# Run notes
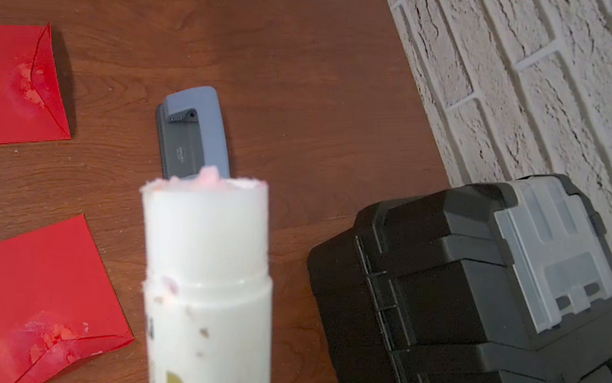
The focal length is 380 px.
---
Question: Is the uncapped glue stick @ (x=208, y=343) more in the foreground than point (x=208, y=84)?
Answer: yes

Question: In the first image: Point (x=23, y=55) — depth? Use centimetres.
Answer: 30.9

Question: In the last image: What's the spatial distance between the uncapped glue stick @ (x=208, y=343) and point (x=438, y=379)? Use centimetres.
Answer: 28.7

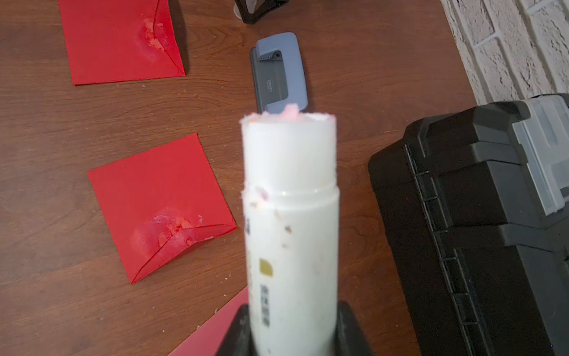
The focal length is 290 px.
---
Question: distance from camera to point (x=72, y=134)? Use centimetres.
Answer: 28.9

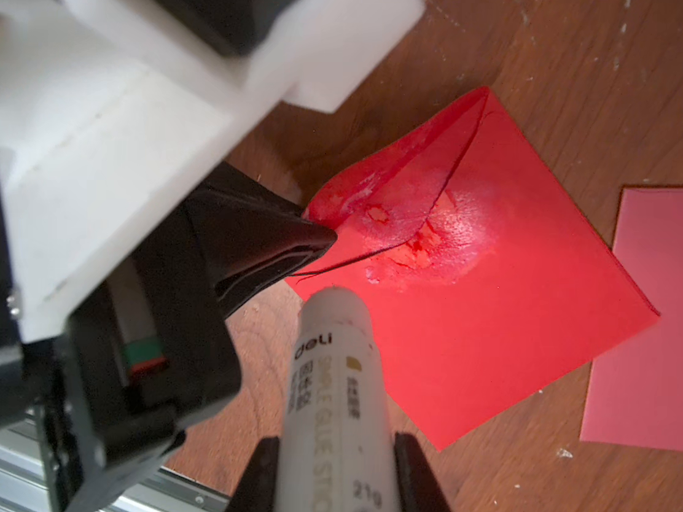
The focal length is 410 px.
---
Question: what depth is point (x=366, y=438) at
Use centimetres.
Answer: 7.7

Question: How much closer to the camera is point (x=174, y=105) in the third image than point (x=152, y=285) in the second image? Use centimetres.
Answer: 22.7

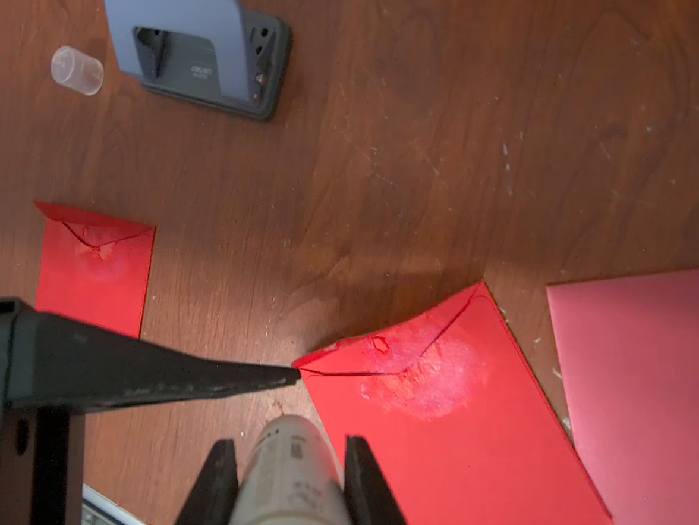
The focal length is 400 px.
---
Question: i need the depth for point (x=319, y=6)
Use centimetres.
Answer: 22.9

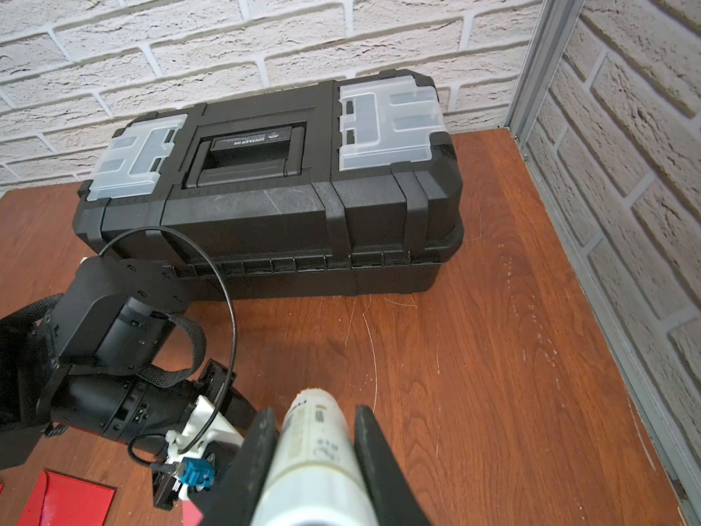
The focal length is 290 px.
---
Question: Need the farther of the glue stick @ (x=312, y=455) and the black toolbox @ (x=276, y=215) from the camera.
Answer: black toolbox

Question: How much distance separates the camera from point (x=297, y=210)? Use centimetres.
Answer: 25.5

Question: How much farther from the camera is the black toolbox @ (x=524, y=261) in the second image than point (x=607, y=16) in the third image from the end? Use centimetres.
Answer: 8.6

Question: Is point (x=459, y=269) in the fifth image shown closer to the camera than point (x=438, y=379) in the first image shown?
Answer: no

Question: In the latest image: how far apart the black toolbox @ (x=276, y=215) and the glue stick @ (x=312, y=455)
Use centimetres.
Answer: 21.9

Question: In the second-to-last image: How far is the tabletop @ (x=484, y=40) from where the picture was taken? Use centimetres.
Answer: 20.9

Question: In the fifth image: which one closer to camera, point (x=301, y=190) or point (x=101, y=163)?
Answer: point (x=301, y=190)

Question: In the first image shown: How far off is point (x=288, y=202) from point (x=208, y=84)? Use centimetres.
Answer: 15.1

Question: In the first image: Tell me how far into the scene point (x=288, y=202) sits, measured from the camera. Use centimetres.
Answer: 43.7

